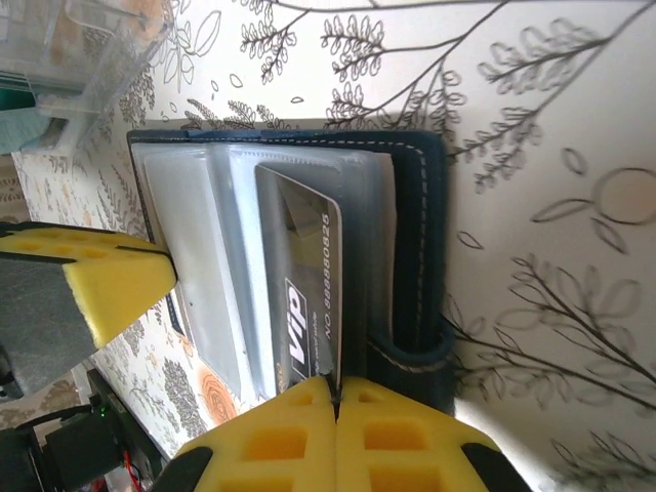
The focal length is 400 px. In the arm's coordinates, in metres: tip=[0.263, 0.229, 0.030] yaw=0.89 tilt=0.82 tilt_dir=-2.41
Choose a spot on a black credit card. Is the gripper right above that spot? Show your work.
Black credit card: pixel (299, 217)
Spot straight below the gripper: (358, 383)
Offset right in the image: about -0.020 m
Offset up in the image: about 0.038 m
Image right, in the arm's axes = (cos(yaw), sin(yaw)) = (cos(0.89), sin(0.89)) = (0.629, 0.777)
Image up, in the arm's axes = (-sin(yaw), cos(yaw)) = (-0.777, 0.629)
Move = offset right * image right + offset up * image up = -0.020 * (0.629, 0.777) + 0.038 * (-0.777, 0.629) = (-0.042, 0.008) m
Goal = tip + move = (0.263, 0.229) + (-0.042, 0.008) = (0.221, 0.237) m
Length of the move = sqrt((-0.042)^2 + 0.008^2) = 0.043 m
Lined up (within 0.02 m)? 0.043 >= 0.02, so no
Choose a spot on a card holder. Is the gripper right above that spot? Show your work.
Card holder: pixel (411, 363)
Spot straight below the gripper: (358, 383)
Offset right in the image: about 0.013 m
Offset up in the image: about 0.011 m
Image right, in the arm's axes = (cos(yaw), sin(yaw)) = (cos(0.89), sin(0.89)) = (0.629, 0.777)
Image up, in the arm's axes = (-sin(yaw), cos(yaw)) = (-0.777, 0.629)
Move = offset right * image right + offset up * image up = 0.013 * (0.629, 0.777) + 0.011 * (-0.777, 0.629) = (0.000, 0.017) m
Goal = tip + move = (0.263, 0.229) + (0.000, 0.017) = (0.263, 0.246) m
Length of the move = sqrt(0.000^2 + 0.017^2) = 0.017 m
Lined up (within 0.02 m)? 0.017 < 0.02, so yes
